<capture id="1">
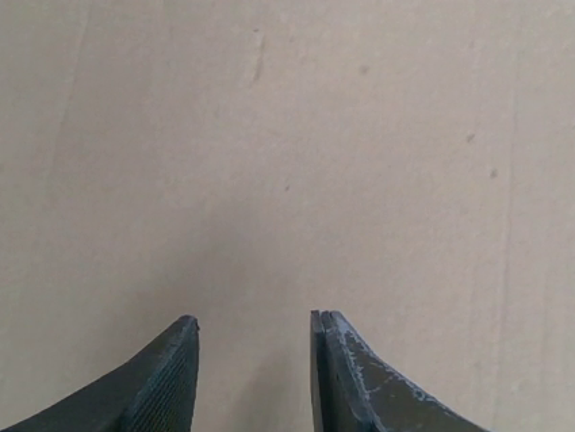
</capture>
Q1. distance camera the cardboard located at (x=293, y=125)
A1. 7.7 inches

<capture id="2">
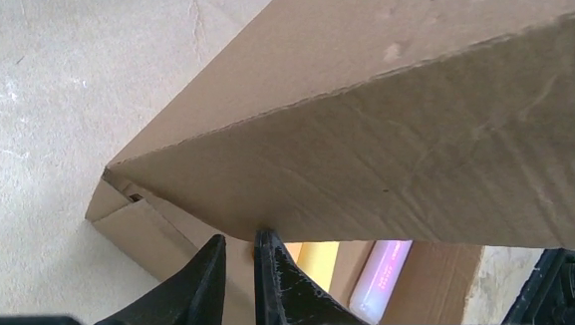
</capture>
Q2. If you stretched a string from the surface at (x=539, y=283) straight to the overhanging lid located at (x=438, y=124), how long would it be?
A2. 16.3 inches

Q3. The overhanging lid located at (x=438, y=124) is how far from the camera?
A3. 3.0 inches

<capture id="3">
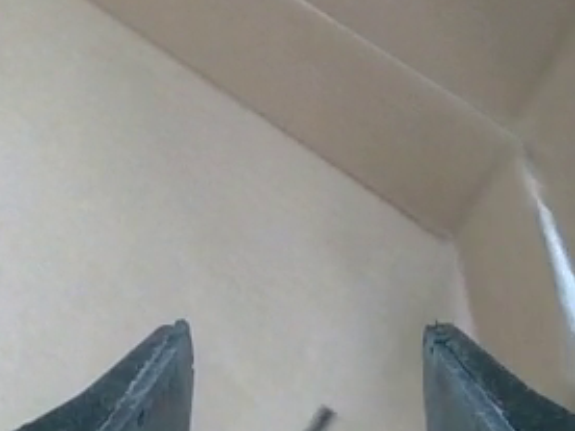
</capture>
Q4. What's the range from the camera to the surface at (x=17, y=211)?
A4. 11.0 inches

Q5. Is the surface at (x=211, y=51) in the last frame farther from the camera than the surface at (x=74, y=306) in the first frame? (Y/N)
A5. Y

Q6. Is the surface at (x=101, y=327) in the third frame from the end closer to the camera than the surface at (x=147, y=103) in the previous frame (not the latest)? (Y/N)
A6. Y

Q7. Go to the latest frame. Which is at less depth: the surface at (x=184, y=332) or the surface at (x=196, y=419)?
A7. the surface at (x=184, y=332)

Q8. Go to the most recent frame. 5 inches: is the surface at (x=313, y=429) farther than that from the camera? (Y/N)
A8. Y

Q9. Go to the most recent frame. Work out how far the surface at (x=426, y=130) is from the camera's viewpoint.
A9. 9.1 inches

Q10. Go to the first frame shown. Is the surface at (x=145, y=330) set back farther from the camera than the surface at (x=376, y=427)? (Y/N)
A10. Y

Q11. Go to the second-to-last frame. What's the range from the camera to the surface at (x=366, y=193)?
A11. 3.9 inches

